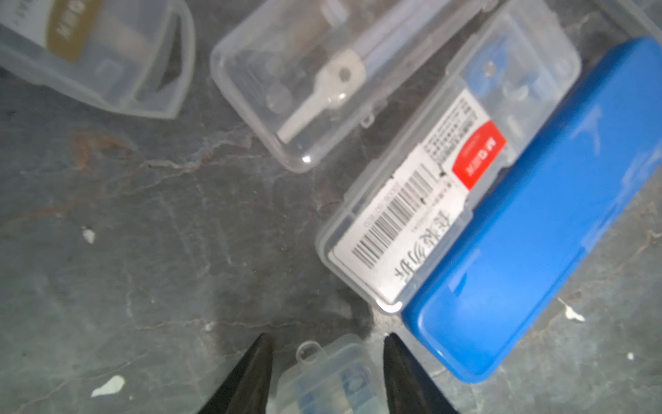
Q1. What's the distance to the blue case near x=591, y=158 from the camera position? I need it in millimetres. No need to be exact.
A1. Relative to the camera, the blue case near x=591, y=158 sits at a depth of 97 mm.

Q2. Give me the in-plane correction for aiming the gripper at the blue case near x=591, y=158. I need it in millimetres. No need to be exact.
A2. In its own frame, the gripper should go toward the blue case near x=591, y=158 by 111 mm right and 62 mm up.

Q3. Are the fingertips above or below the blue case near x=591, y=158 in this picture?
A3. The fingertips appear below the blue case near x=591, y=158 in the picture.

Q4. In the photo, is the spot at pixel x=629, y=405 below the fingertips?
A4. Yes.

